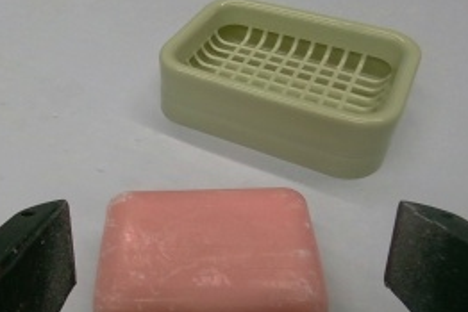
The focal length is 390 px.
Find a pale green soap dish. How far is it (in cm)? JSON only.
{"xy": [288, 79], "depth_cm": 21.0}
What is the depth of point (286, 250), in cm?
12.9
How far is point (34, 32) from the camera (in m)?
0.278
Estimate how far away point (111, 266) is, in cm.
12.8
